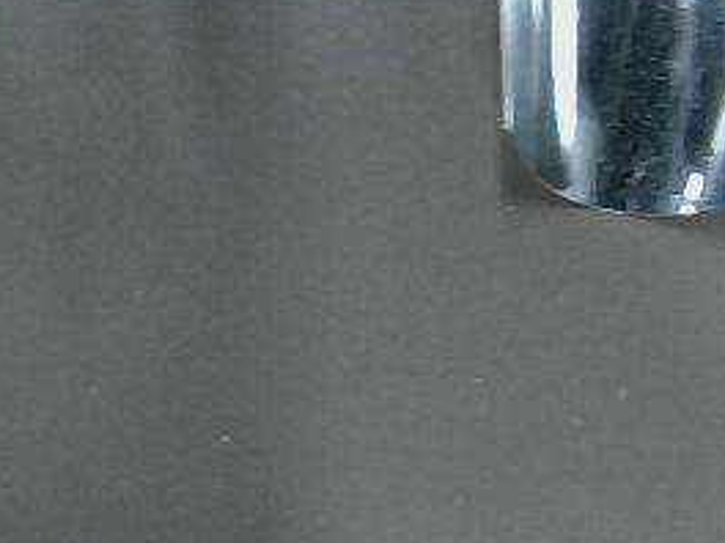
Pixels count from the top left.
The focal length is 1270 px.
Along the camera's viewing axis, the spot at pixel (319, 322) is 32.8 centimeters out.
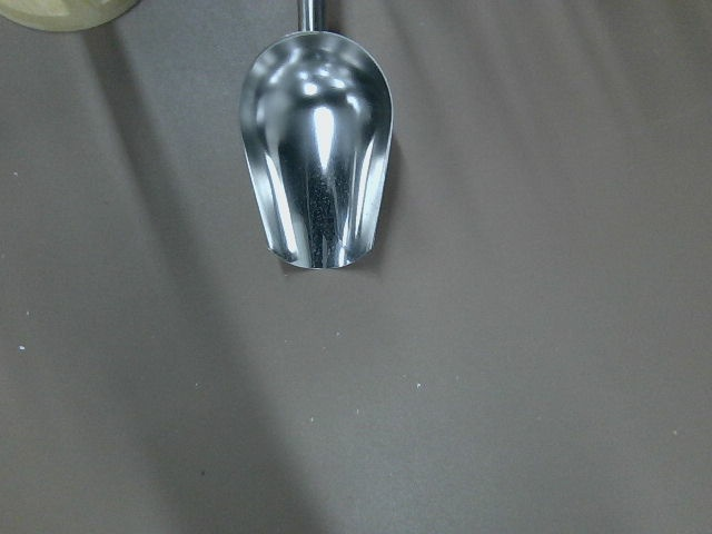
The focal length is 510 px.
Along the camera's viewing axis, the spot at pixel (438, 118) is 36.1 centimeters out.
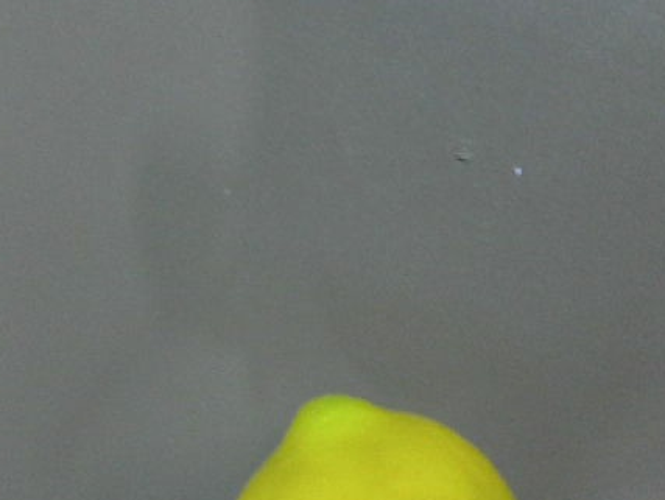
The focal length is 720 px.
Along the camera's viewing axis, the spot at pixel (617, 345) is 22.7 centimeters out.
